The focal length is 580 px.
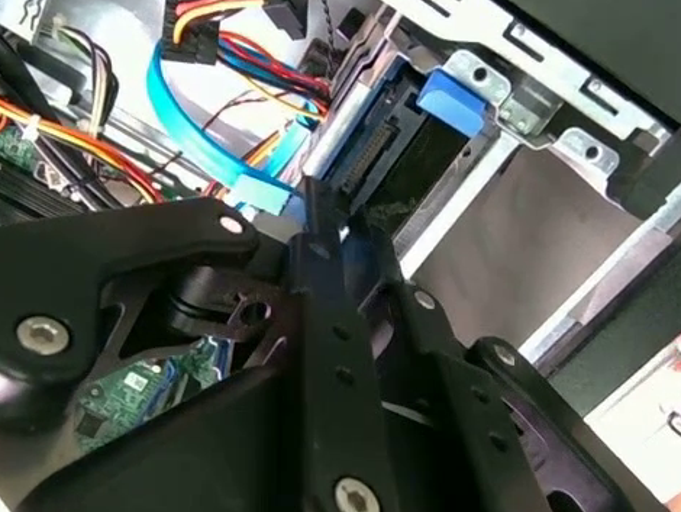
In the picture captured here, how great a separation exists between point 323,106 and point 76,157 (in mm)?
110

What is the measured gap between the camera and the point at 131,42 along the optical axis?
0.941ft

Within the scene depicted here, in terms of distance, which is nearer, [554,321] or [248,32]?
[554,321]

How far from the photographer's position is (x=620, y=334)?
0.516 feet

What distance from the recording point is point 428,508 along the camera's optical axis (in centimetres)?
7.7

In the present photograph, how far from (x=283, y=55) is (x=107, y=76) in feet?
0.29

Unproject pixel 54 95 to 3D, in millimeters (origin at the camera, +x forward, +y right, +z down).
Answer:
(288, -150, -84)

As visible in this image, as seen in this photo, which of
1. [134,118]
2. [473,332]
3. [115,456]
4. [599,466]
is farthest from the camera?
[134,118]

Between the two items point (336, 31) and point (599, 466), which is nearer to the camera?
point (599, 466)

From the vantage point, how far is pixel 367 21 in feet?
0.85

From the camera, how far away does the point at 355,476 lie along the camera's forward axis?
0.218ft

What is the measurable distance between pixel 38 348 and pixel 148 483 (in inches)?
0.81

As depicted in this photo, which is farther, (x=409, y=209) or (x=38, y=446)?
(x=409, y=209)

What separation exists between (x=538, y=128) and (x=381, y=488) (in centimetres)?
11.2

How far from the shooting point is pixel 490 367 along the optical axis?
0.12 metres

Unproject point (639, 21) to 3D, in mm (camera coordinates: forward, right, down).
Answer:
(124, 62, -49)

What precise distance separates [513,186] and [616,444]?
23.5 centimetres

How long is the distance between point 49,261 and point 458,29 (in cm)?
9.8

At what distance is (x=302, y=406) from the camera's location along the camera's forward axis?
7.4 cm

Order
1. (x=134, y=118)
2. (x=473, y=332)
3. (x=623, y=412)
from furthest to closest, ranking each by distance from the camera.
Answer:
(x=623, y=412), (x=134, y=118), (x=473, y=332)

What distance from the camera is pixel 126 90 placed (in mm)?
298

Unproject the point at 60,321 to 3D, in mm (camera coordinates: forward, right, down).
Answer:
(69, -35, 8)

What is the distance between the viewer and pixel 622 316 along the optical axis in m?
0.15
